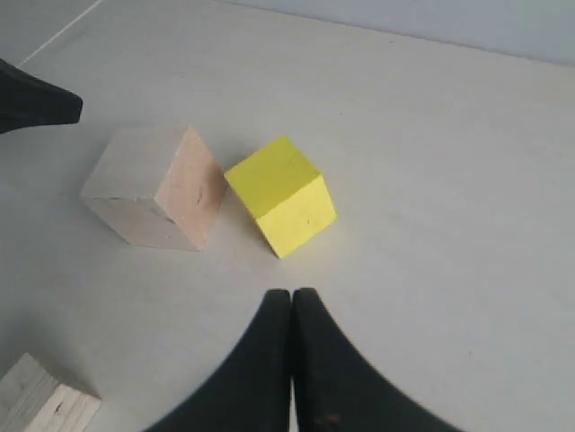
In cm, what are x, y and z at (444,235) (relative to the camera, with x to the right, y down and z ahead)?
(12.1, 2.8, 33.9)

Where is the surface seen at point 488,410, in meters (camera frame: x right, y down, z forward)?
(0.119, 0.124, 0.263)

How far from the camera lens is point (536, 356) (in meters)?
0.27

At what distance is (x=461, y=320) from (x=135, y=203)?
25.6 cm

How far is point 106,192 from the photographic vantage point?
1.176 ft

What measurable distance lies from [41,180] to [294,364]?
1.778 ft

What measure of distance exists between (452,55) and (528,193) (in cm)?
18.2

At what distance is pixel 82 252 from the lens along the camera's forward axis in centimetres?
45.1

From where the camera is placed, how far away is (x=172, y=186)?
357 millimetres

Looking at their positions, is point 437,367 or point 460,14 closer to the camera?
point 437,367

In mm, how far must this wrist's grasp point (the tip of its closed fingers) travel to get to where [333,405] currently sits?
54

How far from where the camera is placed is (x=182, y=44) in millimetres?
641

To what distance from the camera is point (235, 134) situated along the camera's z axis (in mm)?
484

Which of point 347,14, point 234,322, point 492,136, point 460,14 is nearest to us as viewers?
point 234,322

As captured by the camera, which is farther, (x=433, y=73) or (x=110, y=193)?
(x=433, y=73)

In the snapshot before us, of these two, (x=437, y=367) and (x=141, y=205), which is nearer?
(x=437, y=367)

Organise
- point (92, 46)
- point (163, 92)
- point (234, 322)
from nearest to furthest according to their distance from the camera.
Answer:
1. point (234, 322)
2. point (163, 92)
3. point (92, 46)

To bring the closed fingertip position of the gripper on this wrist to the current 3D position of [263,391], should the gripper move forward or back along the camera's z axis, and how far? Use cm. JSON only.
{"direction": "back", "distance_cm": 4.9}

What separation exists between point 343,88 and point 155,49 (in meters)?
0.33

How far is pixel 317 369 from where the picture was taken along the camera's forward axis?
0.08m

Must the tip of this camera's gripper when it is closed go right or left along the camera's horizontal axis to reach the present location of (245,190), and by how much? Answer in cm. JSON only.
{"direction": "left", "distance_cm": 3.2}

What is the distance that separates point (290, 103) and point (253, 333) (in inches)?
16.47

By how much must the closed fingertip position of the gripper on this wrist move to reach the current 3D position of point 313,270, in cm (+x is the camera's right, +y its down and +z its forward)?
(2.0, 2.3, 23.5)

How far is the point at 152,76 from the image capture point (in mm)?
615

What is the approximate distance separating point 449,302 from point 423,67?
10.09 inches

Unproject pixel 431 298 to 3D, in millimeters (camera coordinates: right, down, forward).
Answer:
(102, 70, 313)

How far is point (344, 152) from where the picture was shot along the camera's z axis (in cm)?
42.0
